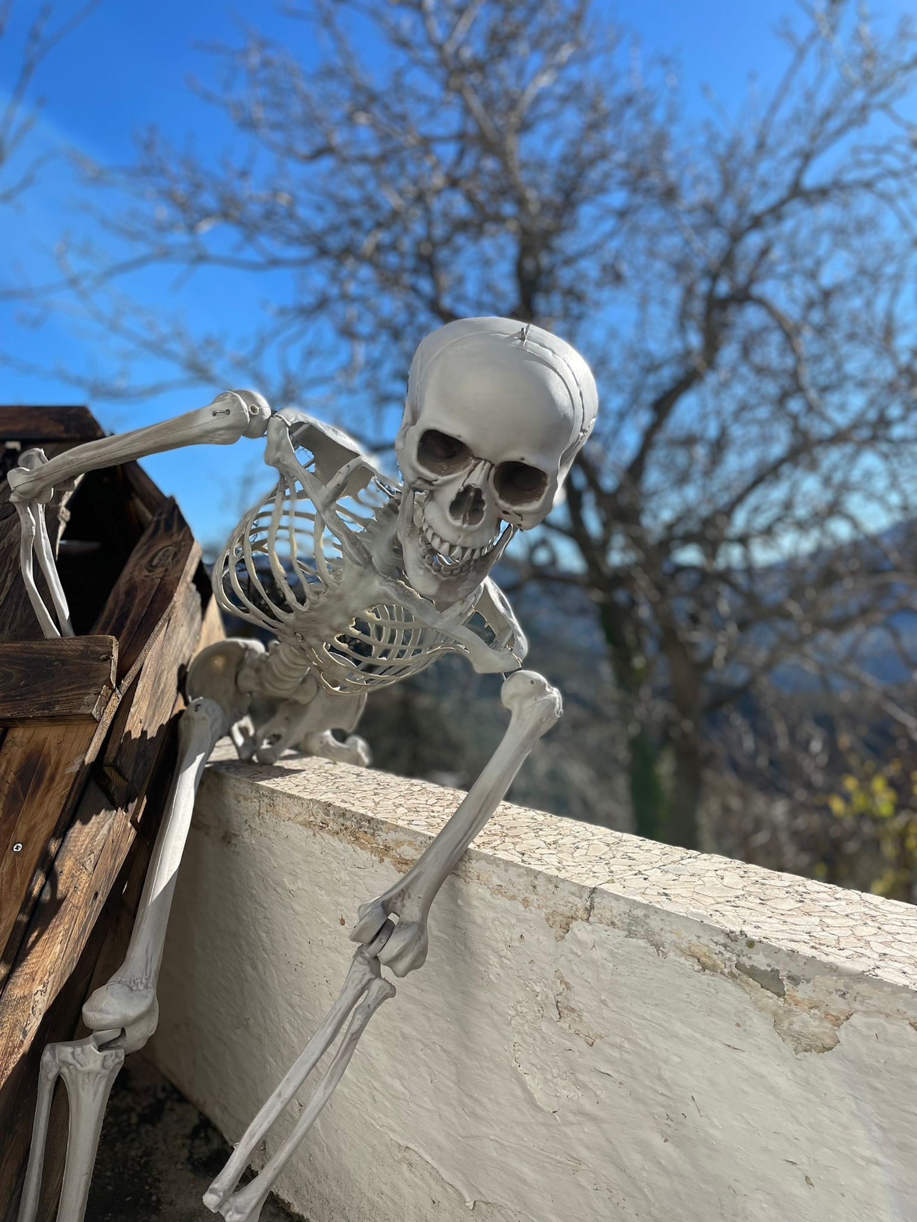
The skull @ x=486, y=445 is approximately 5.2 inches in width.
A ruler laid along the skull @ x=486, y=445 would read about 8.8 inches.
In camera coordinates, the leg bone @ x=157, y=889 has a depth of 40.9 inches.
